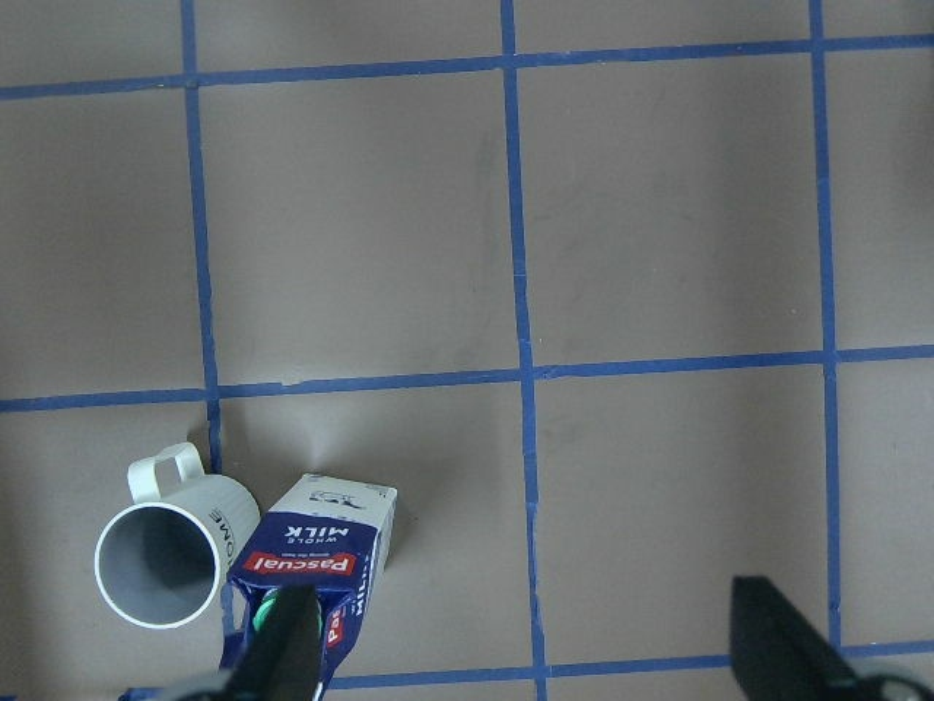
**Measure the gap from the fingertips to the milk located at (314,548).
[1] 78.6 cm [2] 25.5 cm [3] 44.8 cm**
[2]

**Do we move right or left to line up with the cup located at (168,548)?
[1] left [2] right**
[1]

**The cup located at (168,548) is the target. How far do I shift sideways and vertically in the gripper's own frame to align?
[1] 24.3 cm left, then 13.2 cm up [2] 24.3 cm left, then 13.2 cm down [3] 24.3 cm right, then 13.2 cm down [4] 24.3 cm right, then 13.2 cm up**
[2]

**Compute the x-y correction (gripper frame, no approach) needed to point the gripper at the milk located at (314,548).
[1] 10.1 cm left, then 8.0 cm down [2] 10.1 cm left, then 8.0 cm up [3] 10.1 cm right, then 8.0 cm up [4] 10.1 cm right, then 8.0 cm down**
[1]

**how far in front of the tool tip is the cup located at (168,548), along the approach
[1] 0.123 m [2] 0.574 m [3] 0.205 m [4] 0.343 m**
[4]

